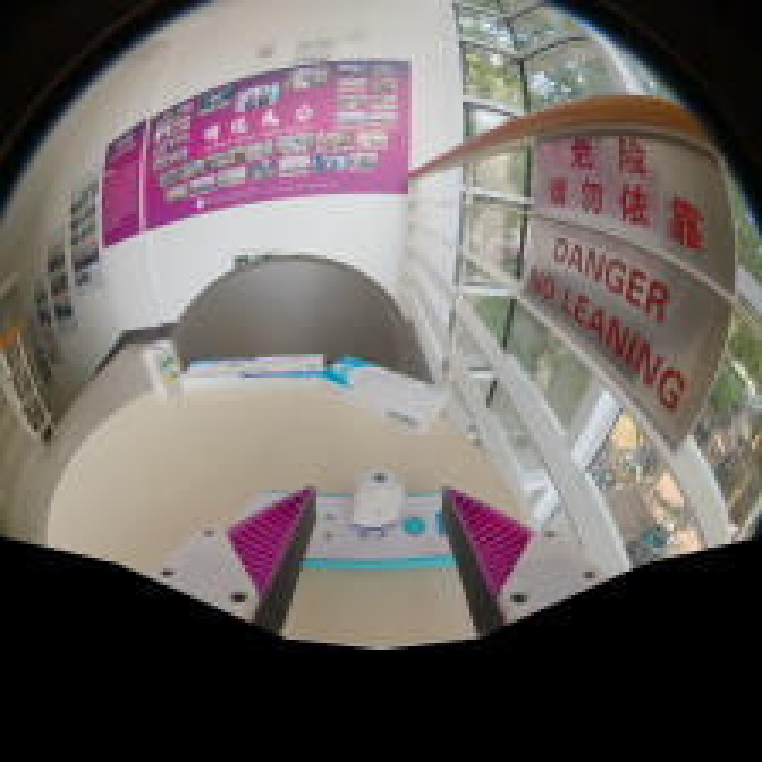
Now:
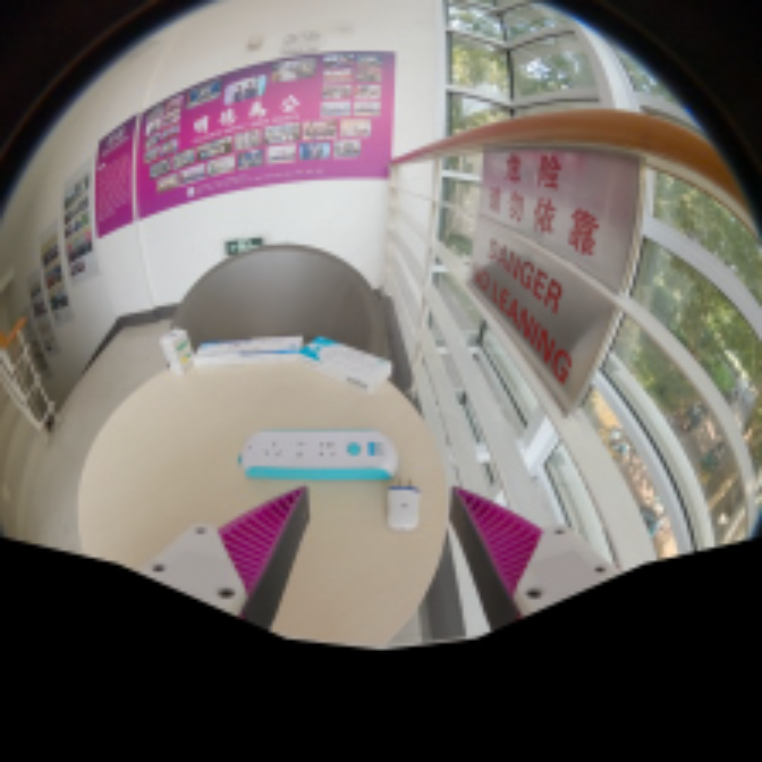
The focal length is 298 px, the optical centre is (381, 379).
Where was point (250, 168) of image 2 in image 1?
[261, 180]
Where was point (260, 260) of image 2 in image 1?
[270, 271]
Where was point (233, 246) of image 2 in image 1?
[242, 262]
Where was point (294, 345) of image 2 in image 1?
[313, 366]
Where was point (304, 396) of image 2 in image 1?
[329, 435]
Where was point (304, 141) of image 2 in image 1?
[318, 152]
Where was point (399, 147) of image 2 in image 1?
[417, 160]
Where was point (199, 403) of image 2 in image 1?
[184, 438]
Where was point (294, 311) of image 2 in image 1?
[308, 329]
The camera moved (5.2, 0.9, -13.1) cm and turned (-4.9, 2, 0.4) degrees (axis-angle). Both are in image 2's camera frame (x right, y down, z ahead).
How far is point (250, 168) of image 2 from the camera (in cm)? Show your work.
Match in image 1: (261, 180)
Lens distortion: too large to triangulate
Depth by eye ≈ 158.9 cm
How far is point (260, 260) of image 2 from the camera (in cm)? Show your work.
Match in image 1: (270, 271)
Lens distortion: too large to triangulate
Depth by eye ≈ 102.6 cm
